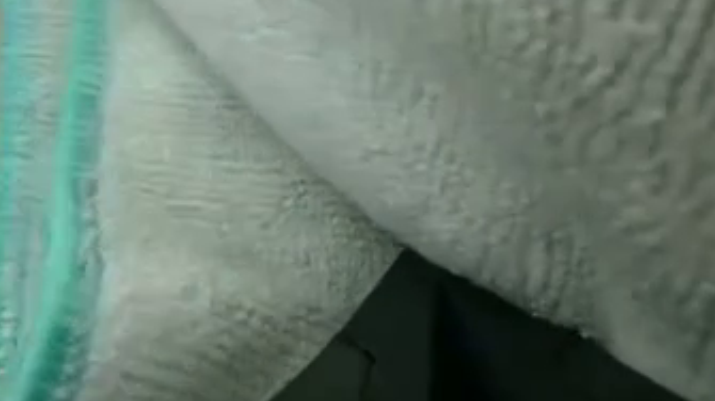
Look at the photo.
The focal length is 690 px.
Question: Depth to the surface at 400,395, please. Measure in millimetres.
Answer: Somewhere near 63 millimetres.

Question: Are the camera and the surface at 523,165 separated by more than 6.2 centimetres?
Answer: yes

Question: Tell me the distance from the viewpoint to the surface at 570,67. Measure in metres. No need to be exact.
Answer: The surface at 570,67 sits about 0.07 metres away.

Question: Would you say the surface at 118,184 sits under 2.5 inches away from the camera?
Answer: no

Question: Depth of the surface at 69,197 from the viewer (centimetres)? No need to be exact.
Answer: Somewhere near 11 centimetres.

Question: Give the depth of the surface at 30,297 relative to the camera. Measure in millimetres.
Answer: The camera is 104 millimetres from the surface at 30,297.

